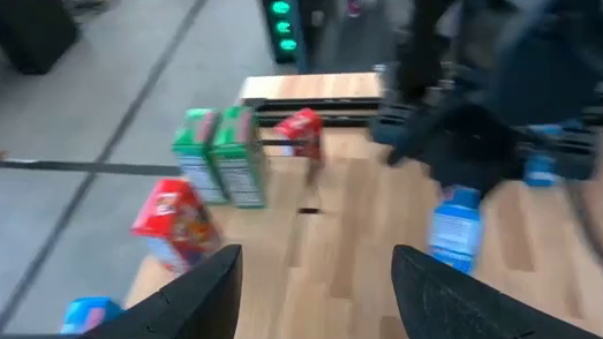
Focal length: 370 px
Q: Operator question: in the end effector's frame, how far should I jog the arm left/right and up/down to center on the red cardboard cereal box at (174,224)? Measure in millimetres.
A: 130 mm to the left; 104 mm down.
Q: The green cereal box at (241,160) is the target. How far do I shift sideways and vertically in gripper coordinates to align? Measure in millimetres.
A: 67 mm to the left; 54 mm down.
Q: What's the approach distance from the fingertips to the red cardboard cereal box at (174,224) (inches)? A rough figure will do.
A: 10 in.
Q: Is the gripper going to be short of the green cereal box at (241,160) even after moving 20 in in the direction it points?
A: Nope.
